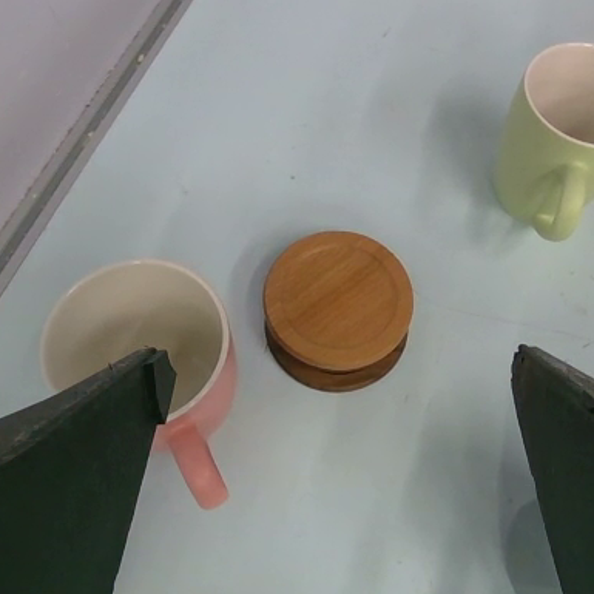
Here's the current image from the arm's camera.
Dragging the pink mug at (x=130, y=306) to the right in the image: toward the centre or away from the centre? Toward the centre
If a line-scan sensor read this frame column by column starting from the left edge, which would it capture first, the yellow-green mug at (x=587, y=104) or the pink mug at (x=130, y=306)? The pink mug
To get closer to the yellow-green mug at (x=587, y=104), which way should the gripper slide sideways in the camera's view, right or left? Right
